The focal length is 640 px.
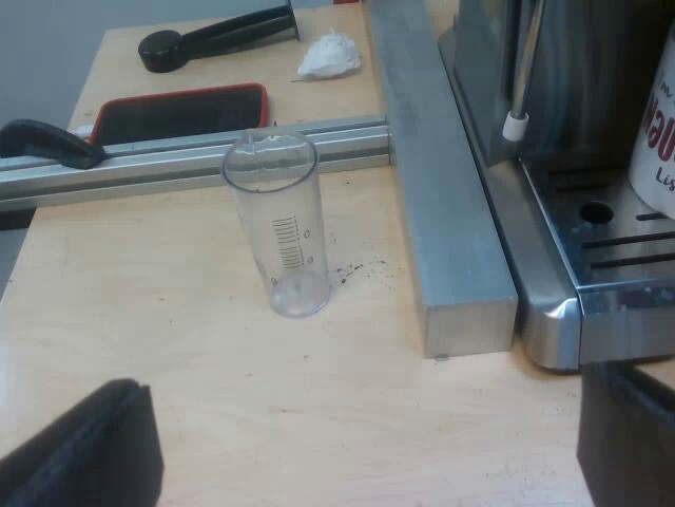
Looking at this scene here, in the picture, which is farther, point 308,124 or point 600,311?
point 308,124

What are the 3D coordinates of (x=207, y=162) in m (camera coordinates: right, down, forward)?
(-0.106, -0.082, 0.490)

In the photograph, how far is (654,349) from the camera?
0.352m

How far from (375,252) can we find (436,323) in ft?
0.328

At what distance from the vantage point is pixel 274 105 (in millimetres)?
567

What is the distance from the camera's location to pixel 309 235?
365 mm

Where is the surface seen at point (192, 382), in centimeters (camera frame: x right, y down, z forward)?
(-9.2, 6.8, 38.4)

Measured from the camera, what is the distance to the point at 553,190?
38.9 centimetres

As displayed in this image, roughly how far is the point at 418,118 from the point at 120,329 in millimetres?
248

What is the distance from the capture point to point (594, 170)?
15.61 inches

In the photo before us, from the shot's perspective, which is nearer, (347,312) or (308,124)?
(347,312)

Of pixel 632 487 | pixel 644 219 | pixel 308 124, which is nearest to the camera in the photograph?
pixel 632 487

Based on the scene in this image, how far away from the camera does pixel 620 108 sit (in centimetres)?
39.1

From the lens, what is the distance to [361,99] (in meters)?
0.561

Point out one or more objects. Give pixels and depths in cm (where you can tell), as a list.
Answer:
- espresso machine (574, 74): 37.1 cm
- metal bar (438, 180): 41.1 cm
- white mug (658, 137): 34.6 cm
- clear measuring glass (280, 227)
- aluminium rail (158, 158): 49.0 cm
- crumpled white tissue (330, 54): 57.8 cm

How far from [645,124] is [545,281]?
0.345 feet

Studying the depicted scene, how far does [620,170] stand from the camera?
395mm

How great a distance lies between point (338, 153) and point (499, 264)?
18.6cm
